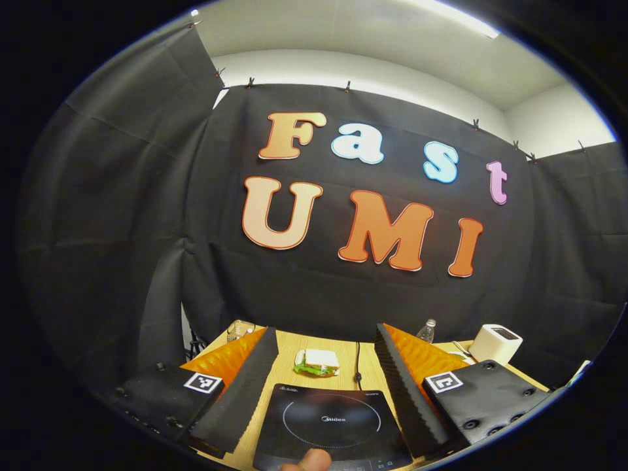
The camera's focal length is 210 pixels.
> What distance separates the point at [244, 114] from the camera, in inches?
35 in
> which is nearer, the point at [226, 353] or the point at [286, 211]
the point at [226, 353]
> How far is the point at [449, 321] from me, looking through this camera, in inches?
31 in
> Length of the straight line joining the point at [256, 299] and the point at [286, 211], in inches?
18 in
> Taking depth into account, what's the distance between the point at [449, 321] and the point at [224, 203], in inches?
49 in
